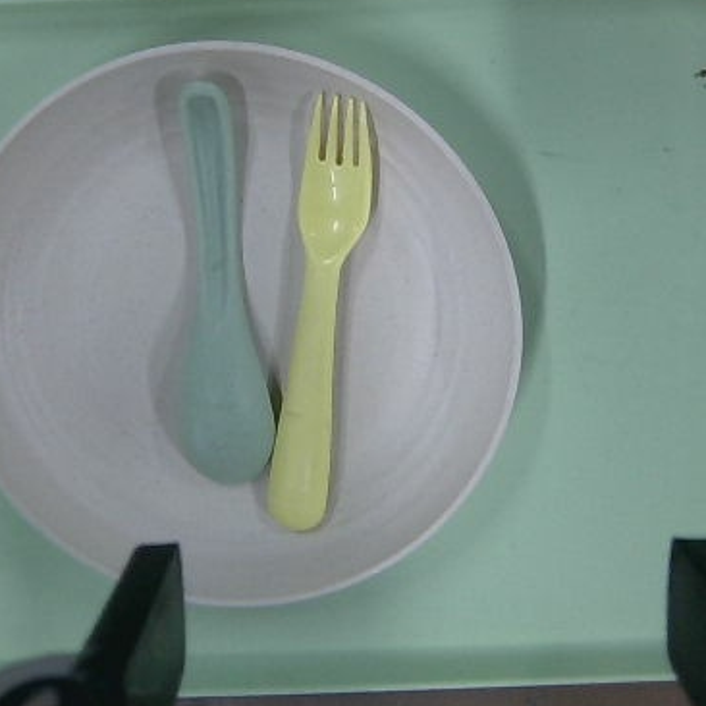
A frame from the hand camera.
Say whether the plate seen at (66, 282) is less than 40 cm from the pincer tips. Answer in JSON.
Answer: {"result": true}
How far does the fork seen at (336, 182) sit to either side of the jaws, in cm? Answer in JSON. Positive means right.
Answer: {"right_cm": -2.0}
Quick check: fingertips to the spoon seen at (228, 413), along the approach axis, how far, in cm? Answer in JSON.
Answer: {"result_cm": 16.5}
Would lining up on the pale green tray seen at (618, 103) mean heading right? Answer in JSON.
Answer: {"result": true}
